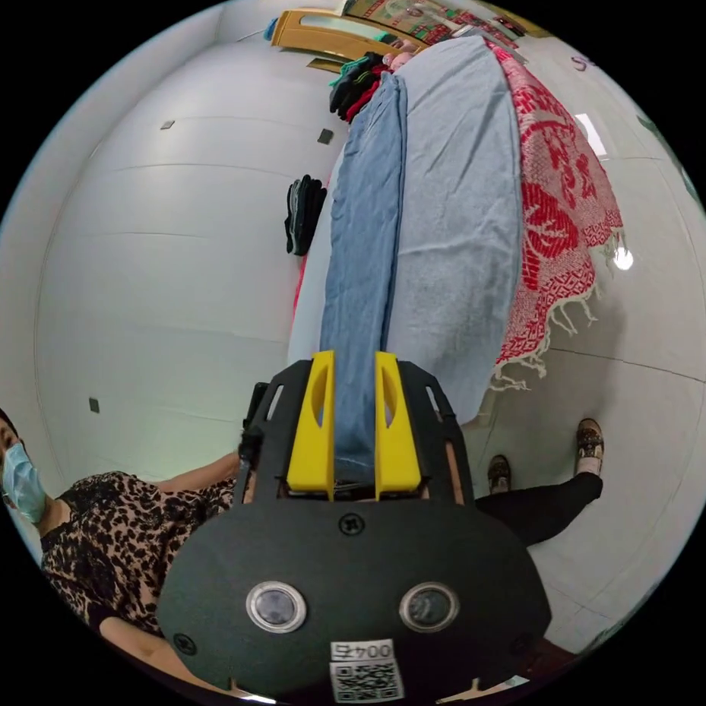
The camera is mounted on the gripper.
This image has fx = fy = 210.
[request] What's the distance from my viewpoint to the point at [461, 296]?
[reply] 0.16 meters
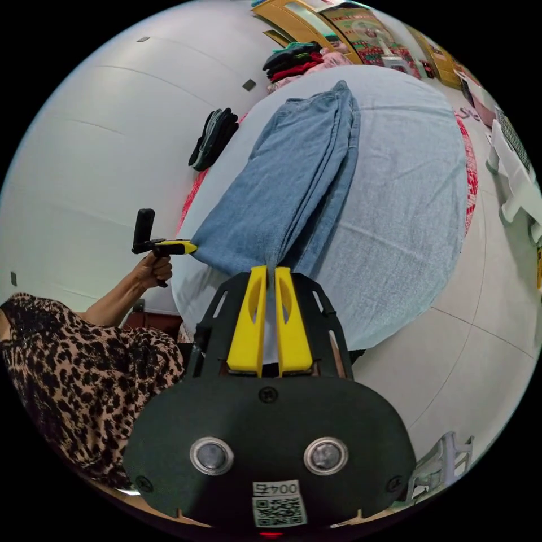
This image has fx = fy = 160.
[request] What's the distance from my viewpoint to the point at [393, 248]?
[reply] 0.15 meters
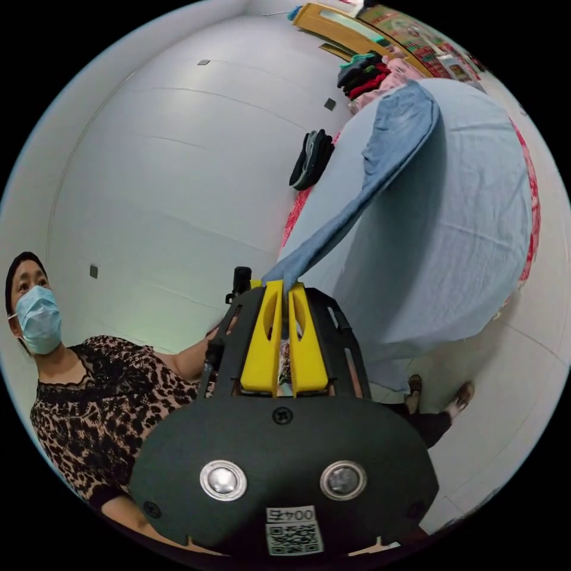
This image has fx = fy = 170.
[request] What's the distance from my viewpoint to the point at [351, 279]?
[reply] 0.42 meters
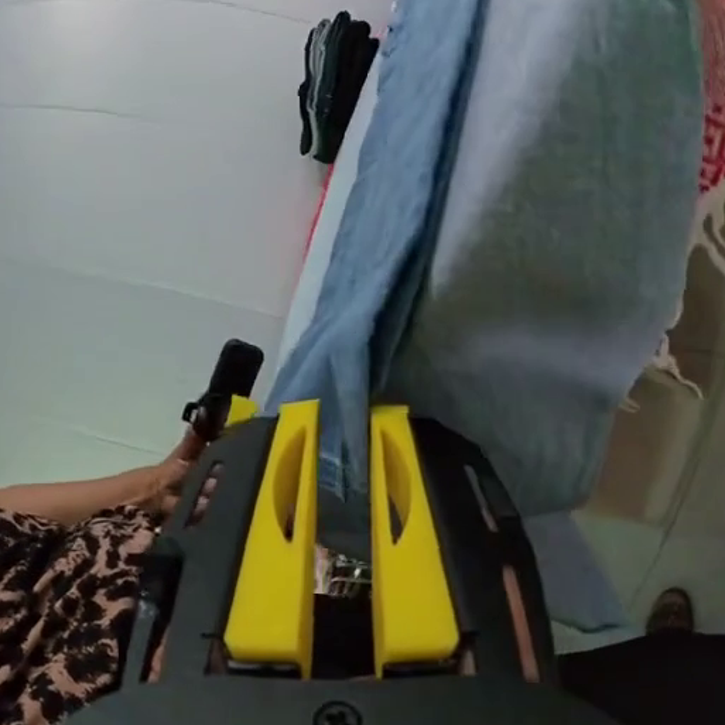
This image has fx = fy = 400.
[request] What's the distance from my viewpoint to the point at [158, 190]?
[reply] 1.10 meters
